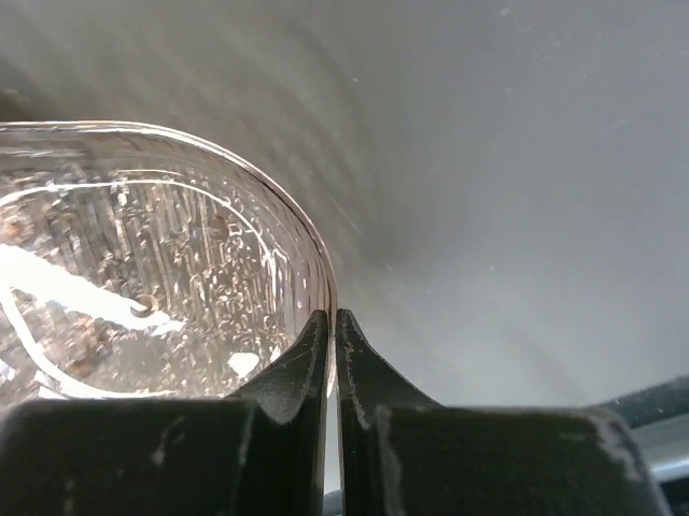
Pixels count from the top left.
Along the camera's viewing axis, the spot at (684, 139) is 12 cm out.
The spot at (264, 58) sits 14 cm from the camera.
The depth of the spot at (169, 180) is 16 cm.
